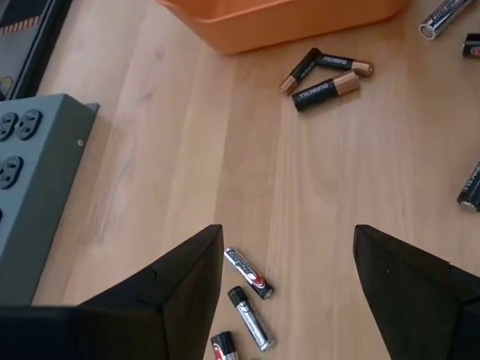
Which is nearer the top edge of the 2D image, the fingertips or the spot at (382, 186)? The spot at (382, 186) is closer to the top edge than the fingertips.
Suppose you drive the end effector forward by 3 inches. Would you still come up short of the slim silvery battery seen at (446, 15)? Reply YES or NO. YES
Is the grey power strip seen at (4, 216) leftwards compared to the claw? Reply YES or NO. YES
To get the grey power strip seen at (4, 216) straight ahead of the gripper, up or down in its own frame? In the gripper's frame, pointing straight at the grey power strip seen at (4, 216) requires the gripper to move down.
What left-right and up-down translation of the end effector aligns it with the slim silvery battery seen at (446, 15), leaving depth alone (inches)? The gripper is lined up with the slim silvery battery seen at (446, 15) once it moves 4.4 inches right and 3.5 inches up.
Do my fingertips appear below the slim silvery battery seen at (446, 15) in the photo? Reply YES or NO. YES.
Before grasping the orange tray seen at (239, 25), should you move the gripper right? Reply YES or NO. NO
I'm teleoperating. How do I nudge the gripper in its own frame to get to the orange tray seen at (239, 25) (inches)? Measured from the fingertips in the end effector's frame, the orange tray seen at (239, 25) lies 1.2 inches left, 3.3 inches up and 6.9 inches forward.
